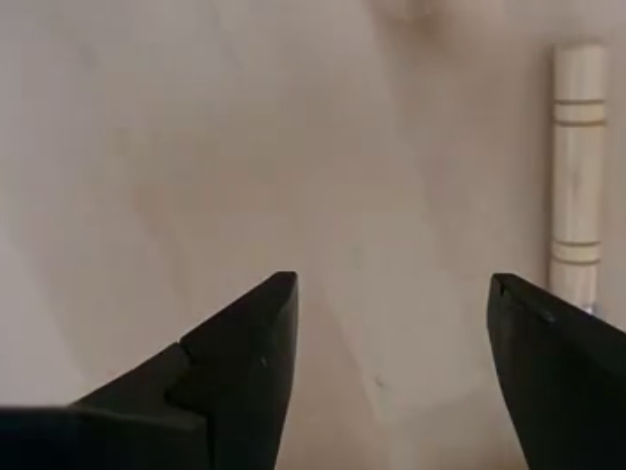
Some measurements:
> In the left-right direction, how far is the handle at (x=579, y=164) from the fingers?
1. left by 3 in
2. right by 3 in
2
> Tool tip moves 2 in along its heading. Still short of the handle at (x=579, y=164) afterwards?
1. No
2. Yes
2
